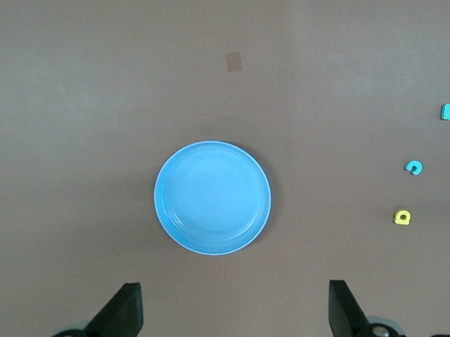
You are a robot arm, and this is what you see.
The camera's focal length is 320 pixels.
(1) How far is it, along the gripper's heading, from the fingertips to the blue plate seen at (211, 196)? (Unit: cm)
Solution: Around 39.0 centimeters
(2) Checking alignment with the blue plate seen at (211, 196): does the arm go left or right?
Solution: Left
